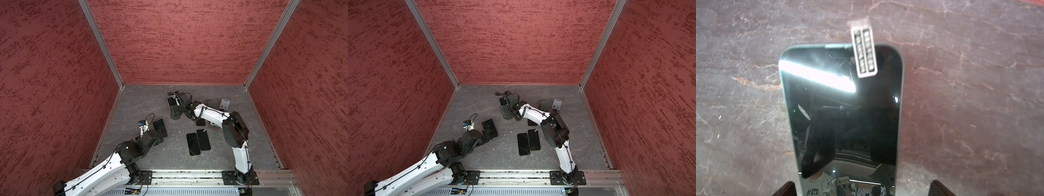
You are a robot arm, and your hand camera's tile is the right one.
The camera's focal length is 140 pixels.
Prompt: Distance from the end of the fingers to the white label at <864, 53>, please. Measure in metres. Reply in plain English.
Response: From the fingertips, the distance to the white label at <864, 53> comes to 0.082 m.

